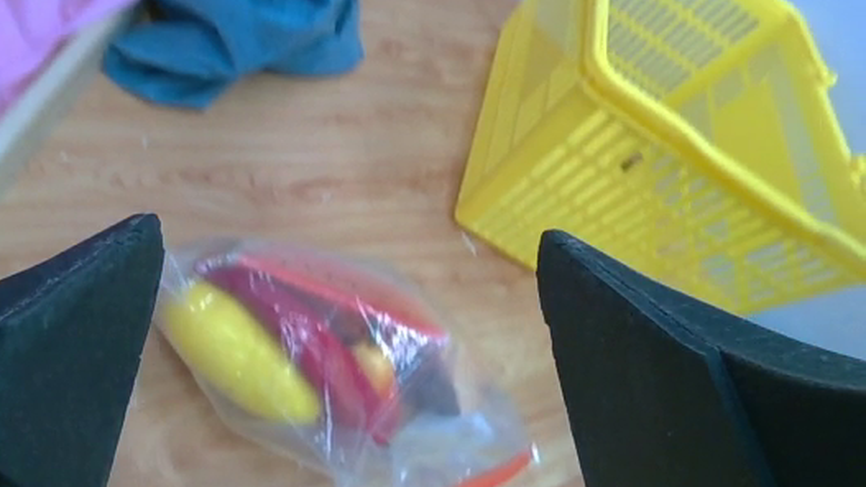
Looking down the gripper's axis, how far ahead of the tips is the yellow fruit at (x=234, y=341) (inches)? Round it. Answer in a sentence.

Along where the gripper points, the separation between its tips and the yellow fruit at (x=234, y=341) is 3 inches.

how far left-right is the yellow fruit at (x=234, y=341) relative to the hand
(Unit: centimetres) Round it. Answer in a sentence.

The off-center distance of the yellow fruit at (x=234, y=341) from the gripper centerline is 7 centimetres to the left.

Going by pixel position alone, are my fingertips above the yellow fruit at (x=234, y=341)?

Yes.

